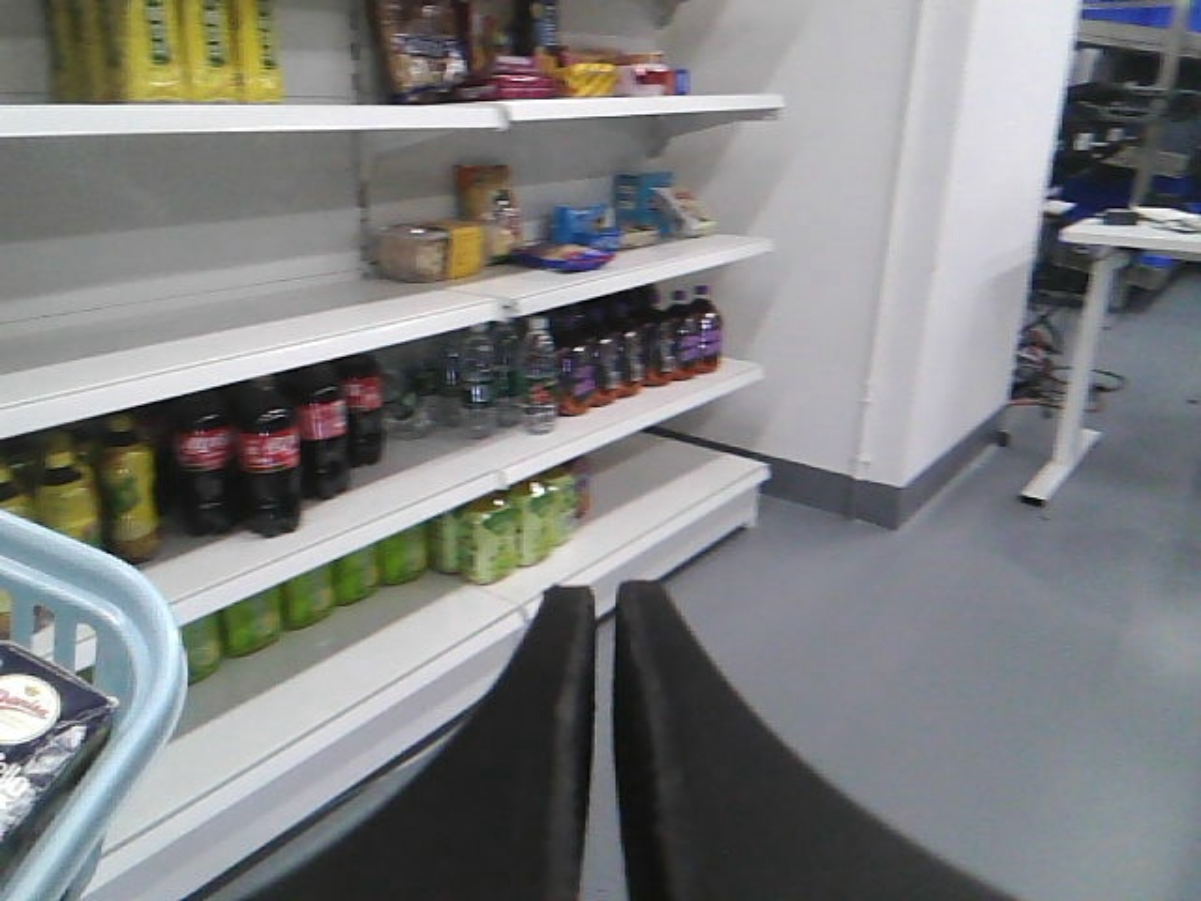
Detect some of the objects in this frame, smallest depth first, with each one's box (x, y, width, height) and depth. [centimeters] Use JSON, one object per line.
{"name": "black packaged item", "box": [0, 642, 116, 242], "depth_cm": 26.7}
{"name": "light blue plastic basket", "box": [0, 511, 186, 390], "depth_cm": 30.4}
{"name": "yellow bottle", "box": [34, 443, 67, 103], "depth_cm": 109.2}
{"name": "yellow bottle", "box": [98, 415, 62, 148], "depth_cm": 118.9}
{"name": "dark soda bottle", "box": [171, 390, 67, 145], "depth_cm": 127.7}
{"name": "dark soda bottle", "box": [236, 377, 64, 160], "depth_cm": 128.8}
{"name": "dark soda bottle", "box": [283, 364, 66, 135], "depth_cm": 141.3}
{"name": "green bottle", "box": [220, 586, 61, 71], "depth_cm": 144.2}
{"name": "dark soda bottle", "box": [338, 353, 47, 114], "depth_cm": 151.3}
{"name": "green bottle", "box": [281, 565, 53, 66], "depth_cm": 152.0}
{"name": "green bottle", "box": [332, 546, 47, 60], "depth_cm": 159.1}
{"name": "yellow box", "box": [557, 62, 60, 36], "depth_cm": 162.3}
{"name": "yellow box", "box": [432, 220, 52, 60], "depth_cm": 164.3}
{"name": "green bottle", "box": [377, 524, 51, 62], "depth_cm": 166.8}
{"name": "clear plastic bottle", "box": [460, 325, 37, 114], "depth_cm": 170.6}
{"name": "clear plastic bottle", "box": [520, 315, 37, 119], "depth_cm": 171.0}
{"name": "clear plastic bottle", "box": [492, 321, 30, 107], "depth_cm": 174.7}
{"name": "white table", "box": [1021, 218, 180, 287], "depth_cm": 226.6}

